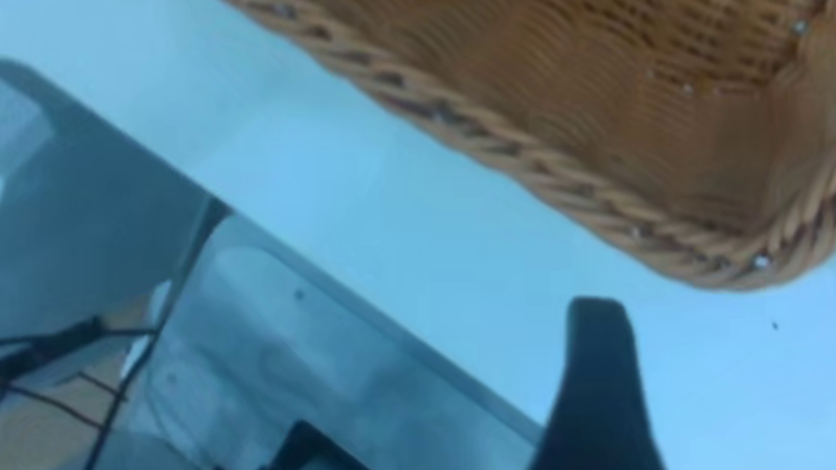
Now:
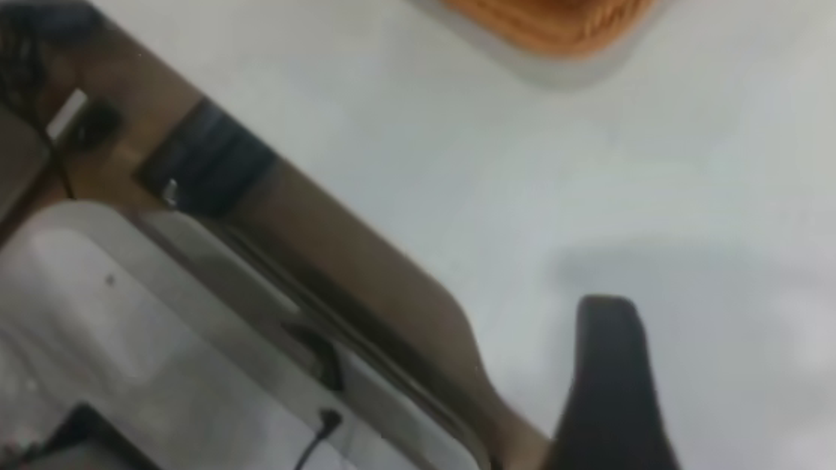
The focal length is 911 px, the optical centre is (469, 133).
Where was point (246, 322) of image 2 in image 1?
hidden
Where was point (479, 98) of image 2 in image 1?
hidden
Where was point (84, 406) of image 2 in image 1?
[301, 423]
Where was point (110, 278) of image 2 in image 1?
[299, 292]
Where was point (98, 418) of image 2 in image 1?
[316, 433]
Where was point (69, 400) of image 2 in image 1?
[287, 419]
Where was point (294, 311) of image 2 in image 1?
hidden
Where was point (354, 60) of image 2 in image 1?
[449, 182]
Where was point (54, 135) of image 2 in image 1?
hidden
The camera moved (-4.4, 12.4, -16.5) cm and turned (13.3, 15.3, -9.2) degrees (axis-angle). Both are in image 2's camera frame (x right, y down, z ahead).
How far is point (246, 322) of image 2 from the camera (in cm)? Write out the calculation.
Same point in image 1: hidden, so can't triangulate
Estimated depth ≈ 79.6 cm
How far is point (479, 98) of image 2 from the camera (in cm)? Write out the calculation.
Same point in image 1: hidden, so can't triangulate
Estimated depth ≈ 46.9 cm
